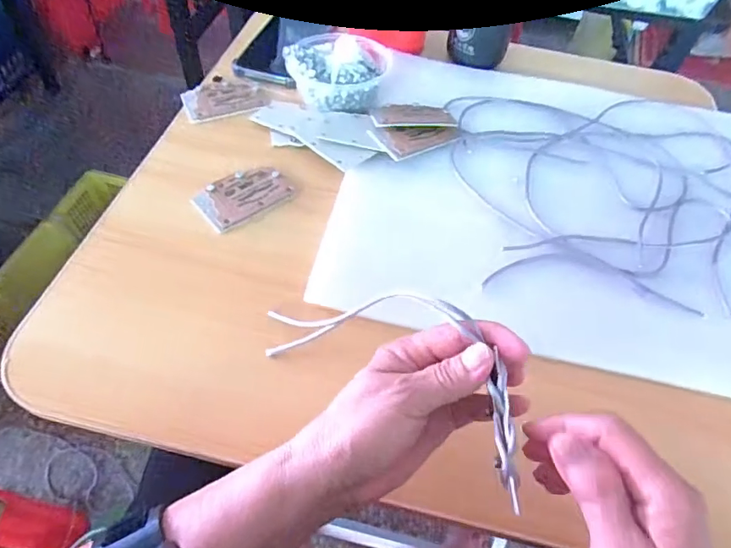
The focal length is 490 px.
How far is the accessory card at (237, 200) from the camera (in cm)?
45.9
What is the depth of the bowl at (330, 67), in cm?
52.6
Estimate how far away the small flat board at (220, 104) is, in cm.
54.0
